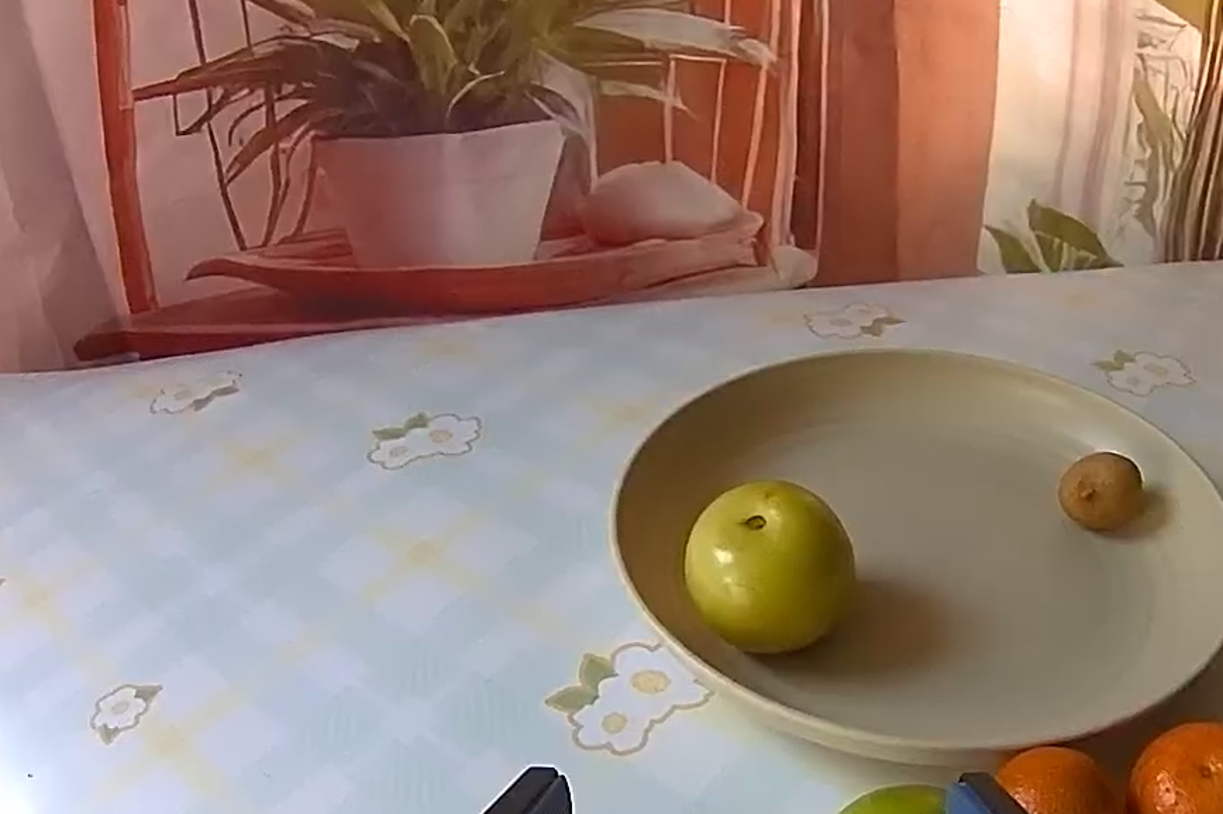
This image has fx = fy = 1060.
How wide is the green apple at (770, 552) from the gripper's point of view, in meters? Somewhere near 0.044 m.
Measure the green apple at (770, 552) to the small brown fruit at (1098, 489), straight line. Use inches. Around 4.8 in.
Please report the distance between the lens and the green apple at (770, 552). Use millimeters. Looks like 278 mm.
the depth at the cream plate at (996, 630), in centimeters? 30.8 cm or so.
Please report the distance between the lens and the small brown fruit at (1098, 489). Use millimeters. 332 mm, roughly.
